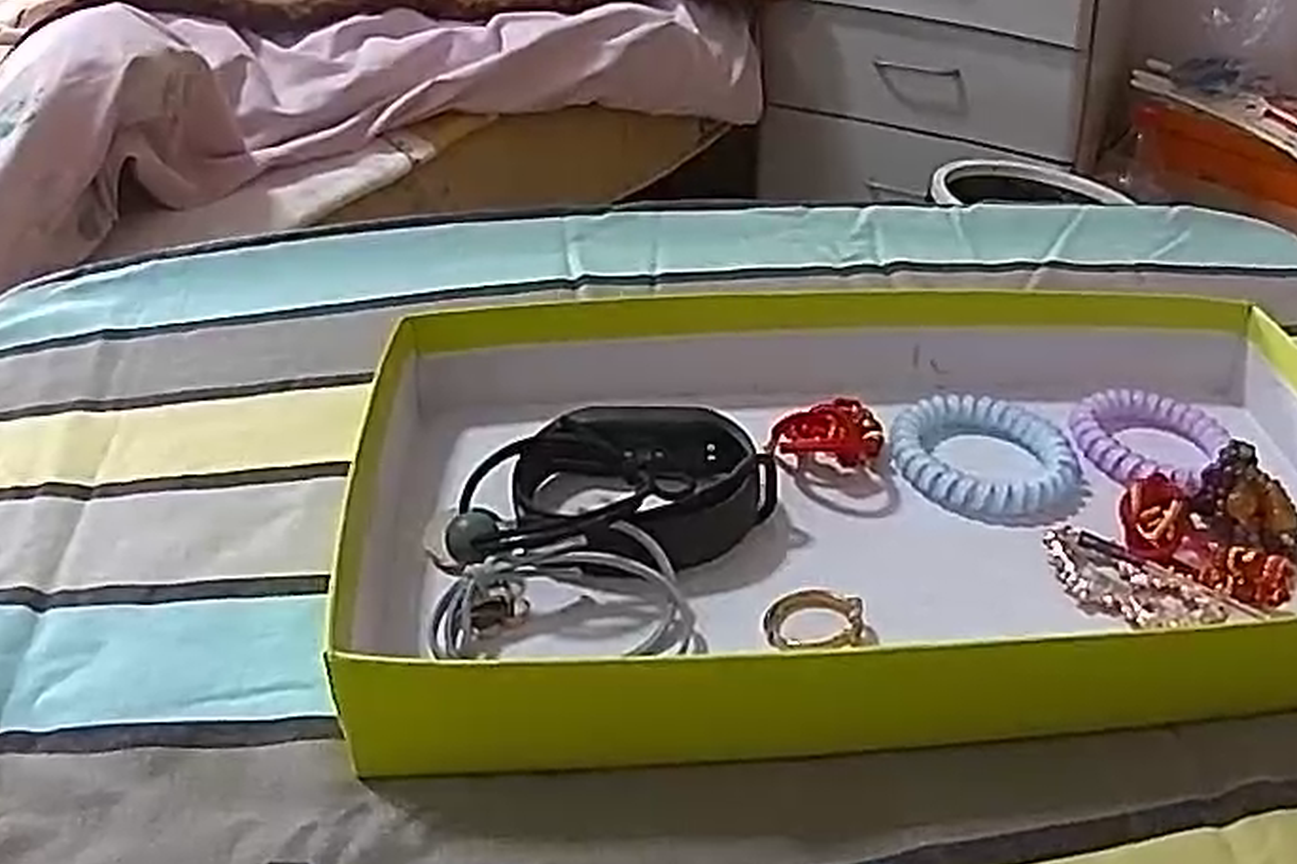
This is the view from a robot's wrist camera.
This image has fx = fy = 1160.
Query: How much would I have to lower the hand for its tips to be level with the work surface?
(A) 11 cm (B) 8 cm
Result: B
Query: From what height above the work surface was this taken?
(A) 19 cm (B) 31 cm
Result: A
